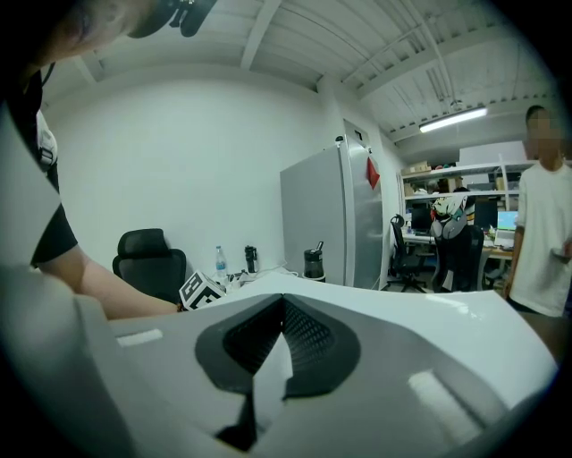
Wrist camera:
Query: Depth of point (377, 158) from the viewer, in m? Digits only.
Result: 1.40
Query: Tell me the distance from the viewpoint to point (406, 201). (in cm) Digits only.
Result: 216
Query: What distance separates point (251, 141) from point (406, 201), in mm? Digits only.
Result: 2975
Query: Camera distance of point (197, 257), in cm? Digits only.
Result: 82
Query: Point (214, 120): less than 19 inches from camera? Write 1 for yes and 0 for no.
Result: 0
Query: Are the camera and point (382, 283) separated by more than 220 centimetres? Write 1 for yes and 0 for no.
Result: 0
